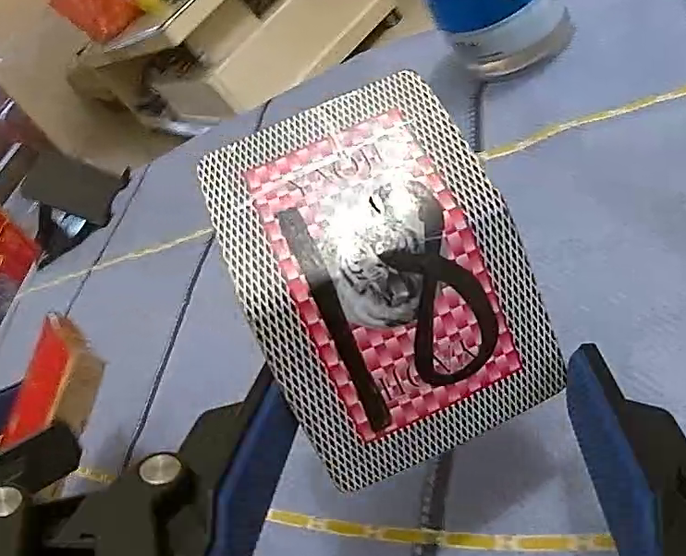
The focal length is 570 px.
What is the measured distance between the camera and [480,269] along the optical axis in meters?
0.10

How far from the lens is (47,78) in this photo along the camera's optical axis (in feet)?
9.56

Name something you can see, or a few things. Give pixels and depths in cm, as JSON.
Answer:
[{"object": "playing-card box", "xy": [381, 273], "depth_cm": 10.1}]

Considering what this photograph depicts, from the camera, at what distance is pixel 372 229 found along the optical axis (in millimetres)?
102

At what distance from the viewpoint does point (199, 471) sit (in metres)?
0.08

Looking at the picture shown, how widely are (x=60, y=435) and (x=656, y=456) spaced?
16.5cm

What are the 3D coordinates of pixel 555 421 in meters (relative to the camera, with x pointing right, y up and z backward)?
(0.056, -0.040, -0.144)

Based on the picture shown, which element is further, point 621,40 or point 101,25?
point 101,25

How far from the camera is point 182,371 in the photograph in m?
0.26

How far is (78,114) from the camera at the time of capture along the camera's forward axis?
3087 mm

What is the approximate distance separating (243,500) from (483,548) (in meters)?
0.08

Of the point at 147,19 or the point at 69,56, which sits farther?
the point at 69,56

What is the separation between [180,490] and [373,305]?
0.05 metres

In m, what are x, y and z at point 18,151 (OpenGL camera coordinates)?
(-2.315, 0.803, -3.471)

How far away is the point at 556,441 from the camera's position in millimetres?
141

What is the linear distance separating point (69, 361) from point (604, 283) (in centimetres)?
17.2

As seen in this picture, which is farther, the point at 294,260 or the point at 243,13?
the point at 243,13

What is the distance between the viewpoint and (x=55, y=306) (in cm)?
43.4
